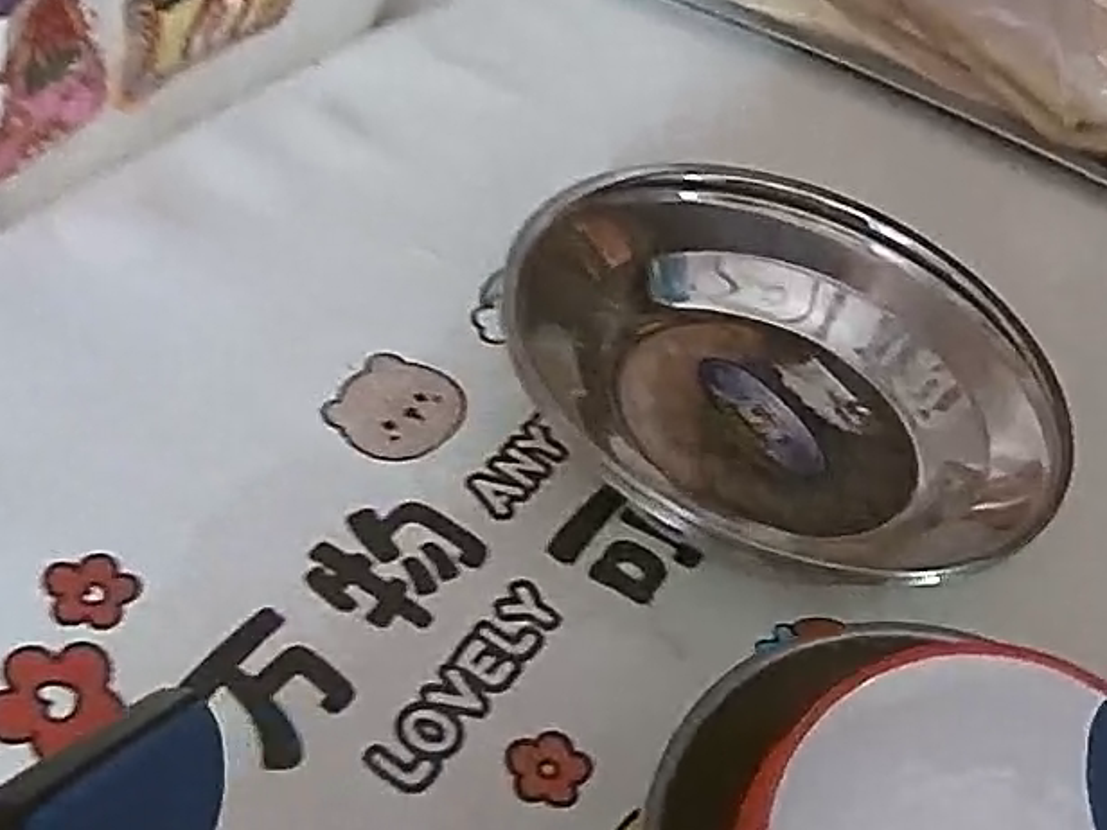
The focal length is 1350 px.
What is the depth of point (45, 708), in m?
0.260
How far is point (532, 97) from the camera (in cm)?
49.4
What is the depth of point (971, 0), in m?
0.553
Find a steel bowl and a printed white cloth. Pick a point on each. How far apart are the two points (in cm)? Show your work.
Steel bowl: at (784, 369), depth ≈ 40.2 cm
Printed white cloth: at (214, 426), depth ≈ 33.3 cm
Offset in the image plane ≈ 15.2 cm
Depth offset = 40.2 - 33.3 = 6.9 cm
Distance = sqrt(offset in the image plane^2 + depth offset^2) = sqrt(15.2^2 + 6.9^2) = 16.7 cm
